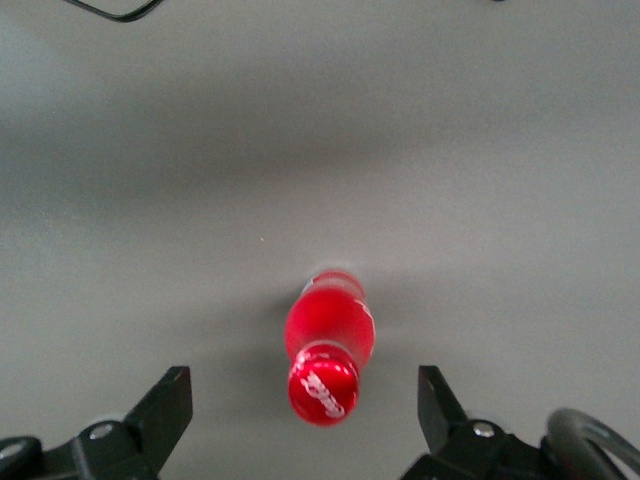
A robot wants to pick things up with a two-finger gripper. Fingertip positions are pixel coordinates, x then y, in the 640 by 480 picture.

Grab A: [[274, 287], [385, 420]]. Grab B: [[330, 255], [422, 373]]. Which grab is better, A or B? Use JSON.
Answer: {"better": "A", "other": "misses"}

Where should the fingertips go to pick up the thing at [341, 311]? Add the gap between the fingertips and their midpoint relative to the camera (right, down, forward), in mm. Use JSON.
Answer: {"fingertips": [[269, 342], [383, 349]], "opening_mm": 49, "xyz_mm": [1, 45, 166]}

